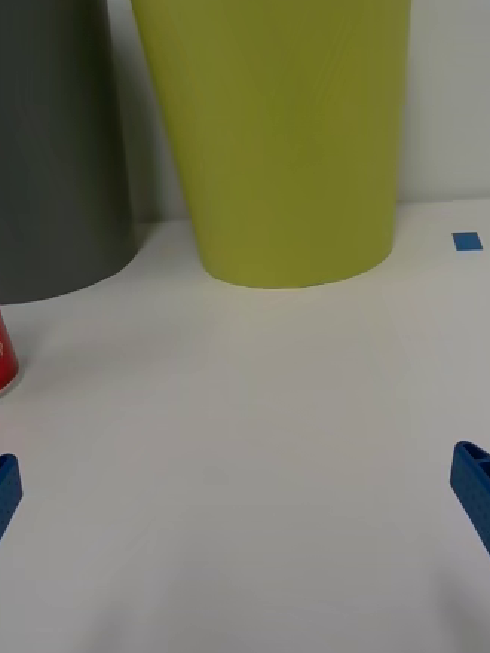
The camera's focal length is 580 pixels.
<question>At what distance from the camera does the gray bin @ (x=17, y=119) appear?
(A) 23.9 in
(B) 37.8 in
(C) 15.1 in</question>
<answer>C</answer>
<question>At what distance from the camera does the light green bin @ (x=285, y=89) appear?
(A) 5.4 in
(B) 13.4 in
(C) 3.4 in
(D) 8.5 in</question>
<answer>B</answer>
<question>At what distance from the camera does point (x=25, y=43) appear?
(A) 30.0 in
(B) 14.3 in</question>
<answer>B</answer>
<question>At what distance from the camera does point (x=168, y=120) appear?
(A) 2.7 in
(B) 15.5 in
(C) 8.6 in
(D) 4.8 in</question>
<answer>B</answer>
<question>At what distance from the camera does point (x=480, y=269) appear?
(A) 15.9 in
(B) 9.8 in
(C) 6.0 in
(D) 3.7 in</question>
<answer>A</answer>
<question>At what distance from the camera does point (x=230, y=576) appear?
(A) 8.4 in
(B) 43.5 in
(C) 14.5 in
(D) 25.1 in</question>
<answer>A</answer>
